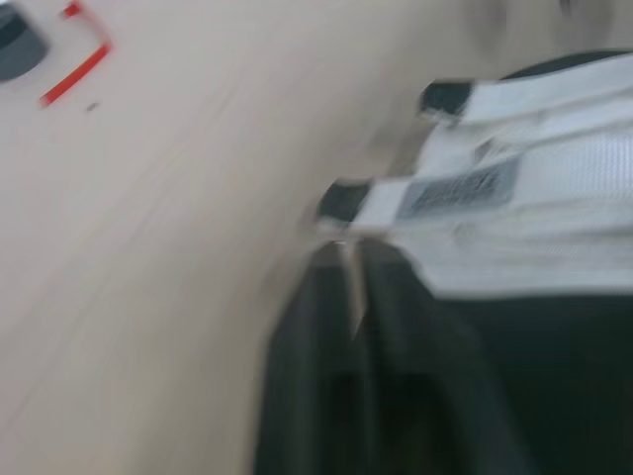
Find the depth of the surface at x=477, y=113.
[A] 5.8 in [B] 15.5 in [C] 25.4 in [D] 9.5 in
A
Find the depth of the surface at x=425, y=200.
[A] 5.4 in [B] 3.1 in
A
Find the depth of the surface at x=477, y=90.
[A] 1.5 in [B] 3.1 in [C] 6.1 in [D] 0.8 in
C
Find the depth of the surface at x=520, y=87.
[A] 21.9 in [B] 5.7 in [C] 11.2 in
B
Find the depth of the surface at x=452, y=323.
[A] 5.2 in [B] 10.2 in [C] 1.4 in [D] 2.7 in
D
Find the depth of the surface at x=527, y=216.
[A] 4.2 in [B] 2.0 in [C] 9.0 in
A
